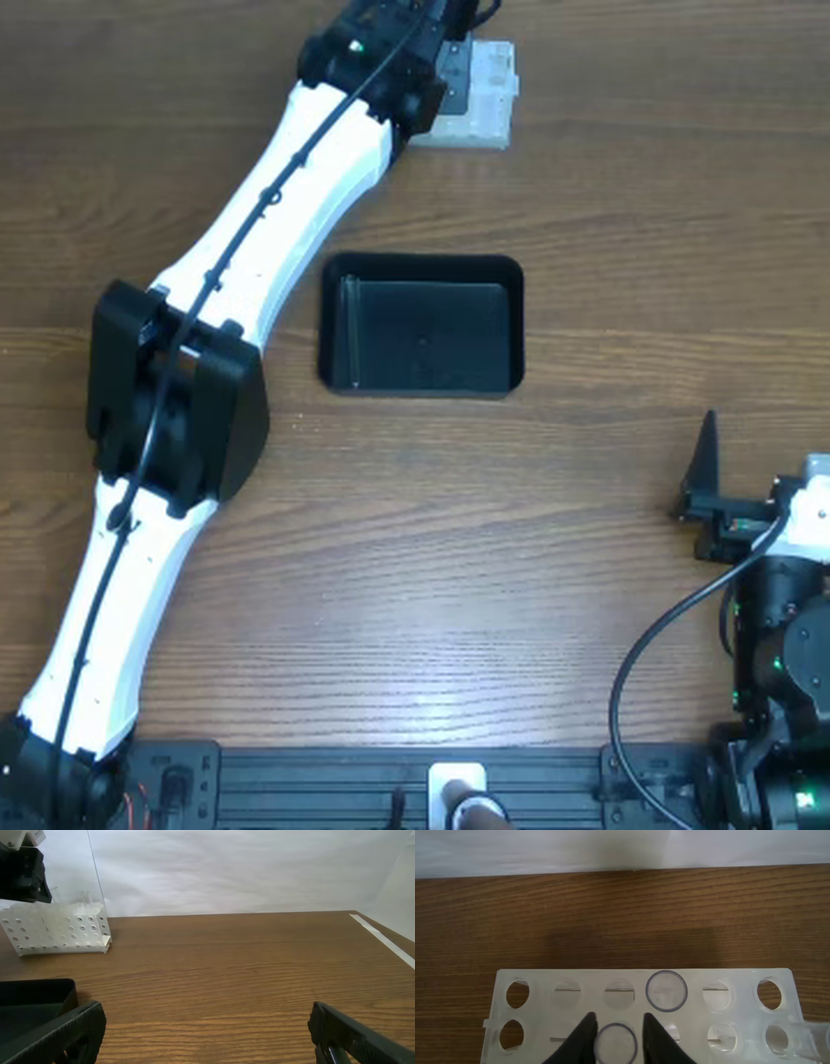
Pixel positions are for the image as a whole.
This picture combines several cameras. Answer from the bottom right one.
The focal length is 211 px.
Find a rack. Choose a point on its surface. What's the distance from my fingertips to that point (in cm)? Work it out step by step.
Where the fingertips would meet: pixel (619, 1025), depth ≈ 9.7 cm
Rack: pixel (544, 981), depth ≈ 13.0 cm
Ahead = object depth - fingertip depth = 13.0 - 9.7 = 3.3 cm
Right of the fingertips ≈ -4.6 cm
Down from the fingertips ≈ -1.5 cm
Distance = √(ahead² + right² + down²) = √(3.3² + (-4.6)² + (-1.5)²) = 5.9 cm
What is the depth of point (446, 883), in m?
0.267
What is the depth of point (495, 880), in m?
0.265
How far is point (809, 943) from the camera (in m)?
0.223
